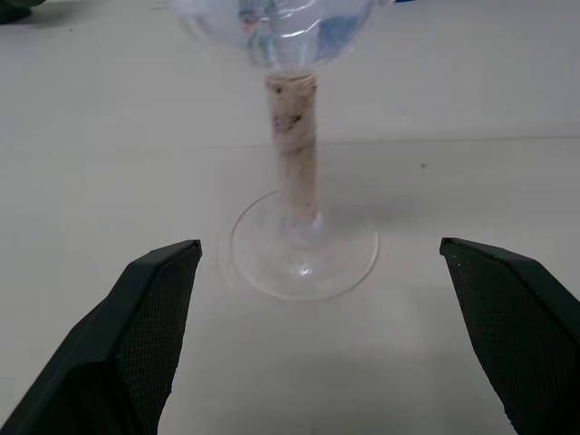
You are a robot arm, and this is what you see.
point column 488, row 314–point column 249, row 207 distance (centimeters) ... 14
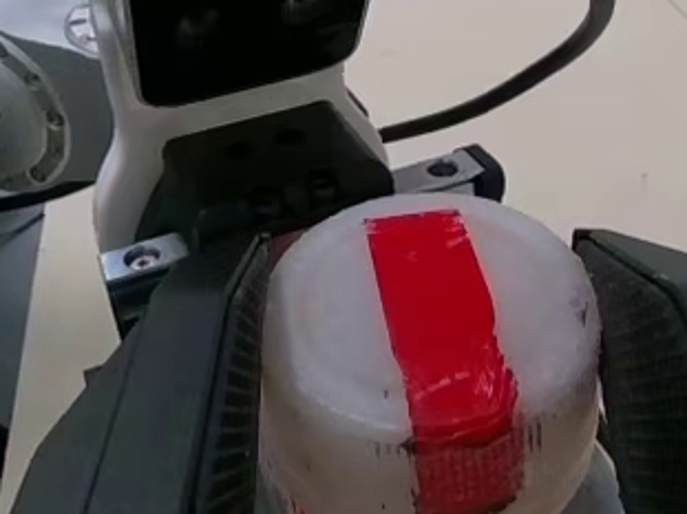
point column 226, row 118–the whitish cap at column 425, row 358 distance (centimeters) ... 8
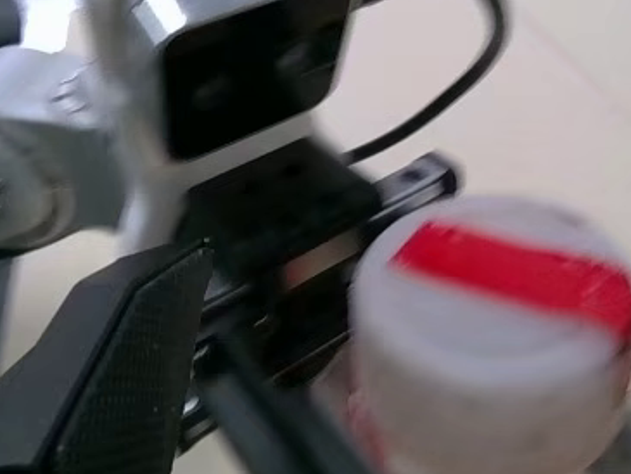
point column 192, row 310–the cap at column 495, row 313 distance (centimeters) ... 4
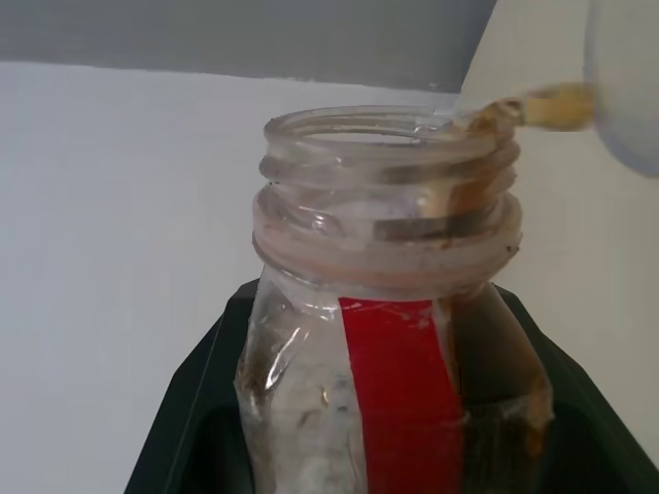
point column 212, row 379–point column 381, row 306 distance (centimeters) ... 3
